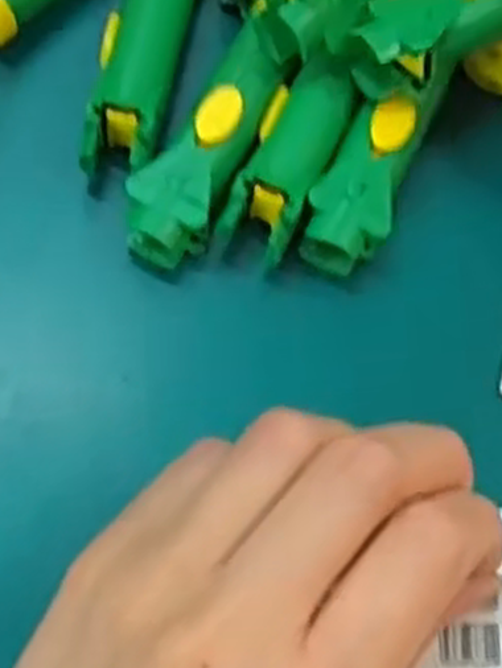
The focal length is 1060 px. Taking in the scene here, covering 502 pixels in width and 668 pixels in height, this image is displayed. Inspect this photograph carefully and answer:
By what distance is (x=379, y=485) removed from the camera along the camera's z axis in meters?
0.204

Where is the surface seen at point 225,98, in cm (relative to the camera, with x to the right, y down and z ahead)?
(-0.7, -6.2, 28.3)

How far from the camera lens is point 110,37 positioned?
0.958ft

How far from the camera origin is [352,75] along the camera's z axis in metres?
0.289

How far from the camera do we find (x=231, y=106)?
0.928 ft

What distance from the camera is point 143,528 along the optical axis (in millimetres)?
214

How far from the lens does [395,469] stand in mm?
206

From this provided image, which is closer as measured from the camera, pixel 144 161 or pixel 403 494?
pixel 403 494

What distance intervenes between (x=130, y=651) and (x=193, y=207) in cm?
12.0

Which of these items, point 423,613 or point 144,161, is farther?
point 144,161

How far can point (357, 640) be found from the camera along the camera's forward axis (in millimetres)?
193

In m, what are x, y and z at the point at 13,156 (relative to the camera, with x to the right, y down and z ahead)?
(-0.066, -0.049, 0.293)

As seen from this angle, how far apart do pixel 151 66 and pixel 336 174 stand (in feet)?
0.192

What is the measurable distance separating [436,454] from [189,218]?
92mm

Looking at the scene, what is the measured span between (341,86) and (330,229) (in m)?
0.040

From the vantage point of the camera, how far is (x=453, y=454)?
0.748 feet

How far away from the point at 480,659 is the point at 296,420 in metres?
0.082

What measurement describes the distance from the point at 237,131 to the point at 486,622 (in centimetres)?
14.0

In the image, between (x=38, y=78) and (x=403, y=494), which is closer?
(x=403, y=494)

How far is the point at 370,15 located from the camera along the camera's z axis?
28.0 cm

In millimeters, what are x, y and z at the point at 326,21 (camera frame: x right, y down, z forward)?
(19, -79, 276)
